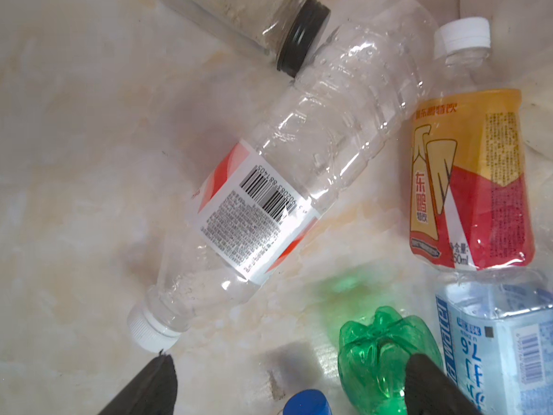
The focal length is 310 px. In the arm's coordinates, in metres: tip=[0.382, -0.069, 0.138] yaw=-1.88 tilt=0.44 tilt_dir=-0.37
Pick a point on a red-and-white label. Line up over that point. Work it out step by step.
Red-and-white label: pixel (270, 201)
Spot straight below the gripper: (281, 273)
Error right in the image ≈ -0.006 m
Error up in the image ≈ 0.048 m
Image right, in the arm's axes = (cos(yaw), sin(yaw)) = (cos(-1.88), sin(-1.88)) = (-0.304, -0.953)
Image up, in the arm's axes = (-sin(yaw), cos(yaw)) = (0.953, -0.304)
Move = error right * image right + error up * image up = -0.006 * (-0.304, -0.953) + 0.048 * (0.953, -0.304) = (0.048, -0.009) m
Goal = tip + move = (0.382, -0.069) + (0.048, -0.009) = (0.430, -0.078) m
Distance to move = sqrt(0.048^2 + (-0.009)^2) = 0.049 m
Already lined up (within 0.02 m)? 0.049 >= 0.02, so no
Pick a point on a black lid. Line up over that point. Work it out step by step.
Black lid: pixel (303, 36)
Spot straight below the gripper: (281, 273)
Error right in the image ≈ 0.013 m
Error up in the image ≈ 0.133 m
Image right, in the arm's axes = (cos(yaw), sin(yaw)) = (cos(-1.88), sin(-1.88)) = (-0.304, -0.953)
Image up, in the arm's axes = (-sin(yaw), cos(yaw)) = (0.953, -0.304)
Move = error right * image right + error up * image up = 0.013 * (-0.304, -0.953) + 0.133 * (0.953, -0.304) = (0.123, -0.053) m
Goal = tip + move = (0.382, -0.069) + (0.123, -0.053) = (0.505, -0.122) m
Distance to move = sqrt(0.123^2 + (-0.053)^2) = 0.134 m
Already lined up (within 0.02 m)? 0.134 >= 0.02, so no
